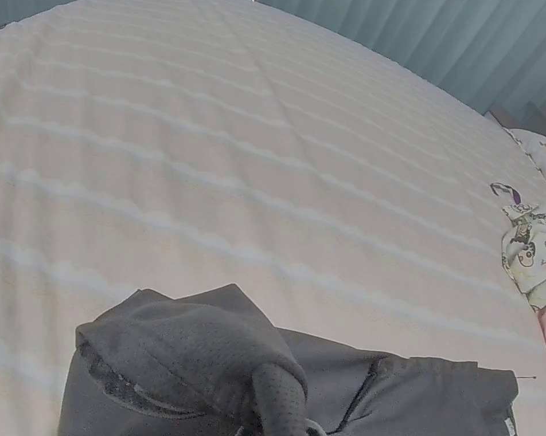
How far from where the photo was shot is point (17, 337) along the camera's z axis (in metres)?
0.158

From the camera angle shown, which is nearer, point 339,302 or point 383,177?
point 339,302

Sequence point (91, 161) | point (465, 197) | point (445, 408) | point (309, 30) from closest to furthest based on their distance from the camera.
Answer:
point (445, 408) < point (91, 161) < point (465, 197) < point (309, 30)

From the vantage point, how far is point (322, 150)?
1.385 feet

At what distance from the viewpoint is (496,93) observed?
4.517 feet

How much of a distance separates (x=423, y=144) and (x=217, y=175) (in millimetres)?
474

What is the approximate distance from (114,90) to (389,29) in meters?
1.374

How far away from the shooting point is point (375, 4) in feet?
3.933

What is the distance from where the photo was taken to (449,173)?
0.541 m

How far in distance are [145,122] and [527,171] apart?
3.934 feet

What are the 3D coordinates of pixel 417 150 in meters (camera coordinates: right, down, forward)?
(0.282, -0.140, 0.555)

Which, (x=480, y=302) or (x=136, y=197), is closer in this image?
(x=136, y=197)

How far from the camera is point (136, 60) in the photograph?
17.47 inches

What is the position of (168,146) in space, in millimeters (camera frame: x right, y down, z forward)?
(-116, -82, 327)

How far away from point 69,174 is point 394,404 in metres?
0.357

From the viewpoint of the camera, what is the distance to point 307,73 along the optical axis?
61.5cm

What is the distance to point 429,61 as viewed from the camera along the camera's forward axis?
133.1 centimetres

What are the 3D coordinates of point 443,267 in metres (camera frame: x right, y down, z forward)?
(0.223, 0.059, 0.352)

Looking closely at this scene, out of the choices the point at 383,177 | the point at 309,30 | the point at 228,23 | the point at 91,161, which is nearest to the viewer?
the point at 91,161

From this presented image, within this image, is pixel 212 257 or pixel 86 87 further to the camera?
pixel 86 87

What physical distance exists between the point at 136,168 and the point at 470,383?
396 millimetres

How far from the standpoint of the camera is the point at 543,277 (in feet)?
1.214

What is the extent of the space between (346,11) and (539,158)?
1.042 metres
